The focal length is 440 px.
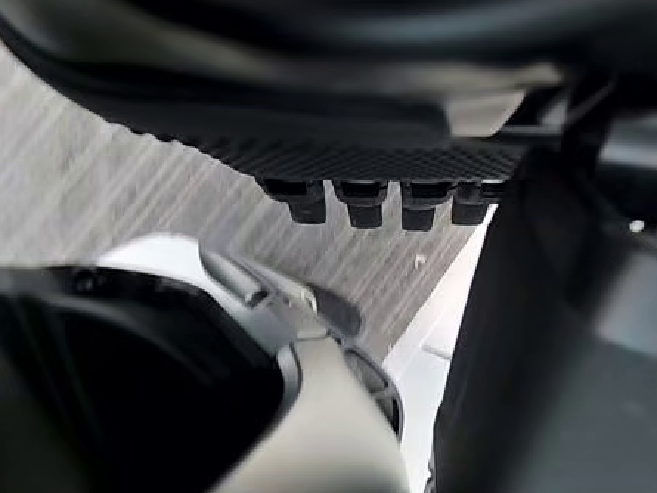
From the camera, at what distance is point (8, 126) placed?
1.972 feet

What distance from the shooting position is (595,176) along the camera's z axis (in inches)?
1.79

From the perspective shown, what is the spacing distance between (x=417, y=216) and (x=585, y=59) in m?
0.094

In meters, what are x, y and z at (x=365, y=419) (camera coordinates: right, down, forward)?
(0.008, 0.038, 0.092)

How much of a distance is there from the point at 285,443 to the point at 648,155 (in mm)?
68

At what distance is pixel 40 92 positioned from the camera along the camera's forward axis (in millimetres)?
607

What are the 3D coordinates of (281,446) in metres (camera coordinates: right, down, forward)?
(-0.008, 0.035, 0.074)

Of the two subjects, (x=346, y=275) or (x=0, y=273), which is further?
(x=346, y=275)

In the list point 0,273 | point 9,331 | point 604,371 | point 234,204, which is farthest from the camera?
point 234,204

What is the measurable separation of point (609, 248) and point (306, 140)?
1.74 inches

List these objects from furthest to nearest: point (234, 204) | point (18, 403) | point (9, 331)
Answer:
1. point (234, 204)
2. point (9, 331)
3. point (18, 403)

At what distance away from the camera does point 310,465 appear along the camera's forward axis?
7.3cm

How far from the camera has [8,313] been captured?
0.366 ft

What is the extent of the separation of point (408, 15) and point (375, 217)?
0.101m

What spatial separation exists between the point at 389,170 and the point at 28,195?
63.7 centimetres

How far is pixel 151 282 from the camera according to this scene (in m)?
0.152

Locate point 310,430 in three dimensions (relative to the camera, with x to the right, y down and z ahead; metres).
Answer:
(-0.003, 0.035, 0.081)

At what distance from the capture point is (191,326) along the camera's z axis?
0.124 metres

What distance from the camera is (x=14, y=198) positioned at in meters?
0.595

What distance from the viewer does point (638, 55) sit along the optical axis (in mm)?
40

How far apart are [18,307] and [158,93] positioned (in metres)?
0.084

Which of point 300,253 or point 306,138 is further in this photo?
point 300,253
